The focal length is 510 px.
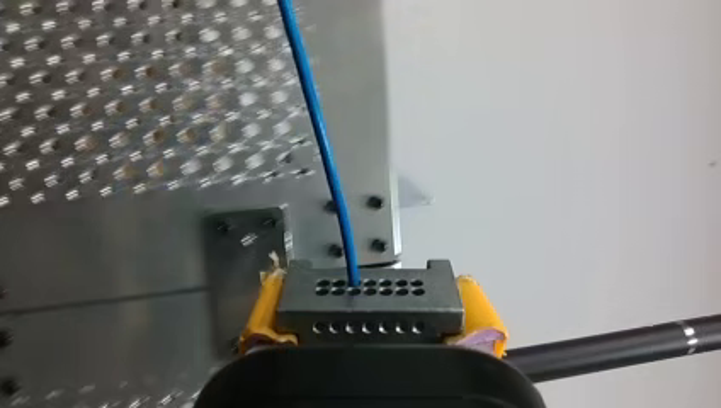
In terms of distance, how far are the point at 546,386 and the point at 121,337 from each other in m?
0.324

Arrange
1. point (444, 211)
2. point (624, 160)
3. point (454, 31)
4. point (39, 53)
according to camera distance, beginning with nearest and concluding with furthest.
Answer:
point (39, 53)
point (454, 31)
point (444, 211)
point (624, 160)

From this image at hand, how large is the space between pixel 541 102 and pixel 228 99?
0.226 metres

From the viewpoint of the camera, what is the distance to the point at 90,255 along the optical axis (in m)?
0.324

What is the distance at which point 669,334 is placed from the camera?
17.26 inches

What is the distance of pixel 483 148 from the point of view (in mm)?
379

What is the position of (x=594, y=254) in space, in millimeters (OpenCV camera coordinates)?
(186, 29, 413)

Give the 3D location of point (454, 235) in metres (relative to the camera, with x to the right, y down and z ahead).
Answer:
(0.070, 0.013, 0.386)

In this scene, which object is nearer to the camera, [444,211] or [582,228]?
[444,211]

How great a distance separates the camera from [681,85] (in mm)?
407

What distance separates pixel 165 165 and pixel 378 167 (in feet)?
0.451

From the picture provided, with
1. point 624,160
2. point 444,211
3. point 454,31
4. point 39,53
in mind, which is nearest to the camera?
point 39,53

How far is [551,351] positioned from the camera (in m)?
0.423

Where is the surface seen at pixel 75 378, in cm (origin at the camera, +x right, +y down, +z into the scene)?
(-18.4, 10.3, 33.0)

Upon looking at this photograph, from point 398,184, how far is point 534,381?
19.8 cm

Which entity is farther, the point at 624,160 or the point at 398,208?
the point at 624,160

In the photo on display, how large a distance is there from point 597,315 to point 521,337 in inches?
2.74

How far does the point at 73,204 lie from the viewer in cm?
31.9

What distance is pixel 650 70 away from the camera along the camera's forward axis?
398 millimetres

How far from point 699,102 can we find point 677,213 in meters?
0.090

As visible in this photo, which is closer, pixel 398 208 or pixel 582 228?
pixel 398 208

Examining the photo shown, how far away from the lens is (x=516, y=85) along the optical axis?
376mm

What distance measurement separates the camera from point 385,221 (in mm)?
353
